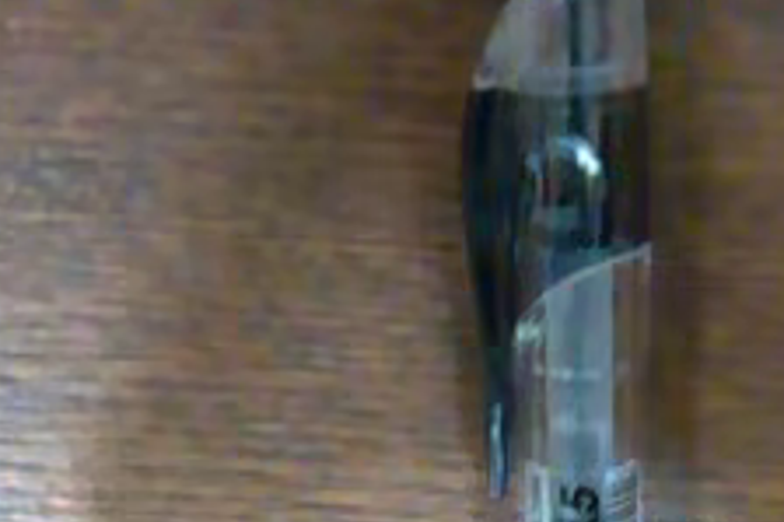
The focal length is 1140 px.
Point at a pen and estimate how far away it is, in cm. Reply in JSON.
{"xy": [558, 89], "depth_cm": 8.9}
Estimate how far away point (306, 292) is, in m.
0.10
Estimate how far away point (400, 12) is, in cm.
9.4
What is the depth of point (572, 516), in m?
0.10
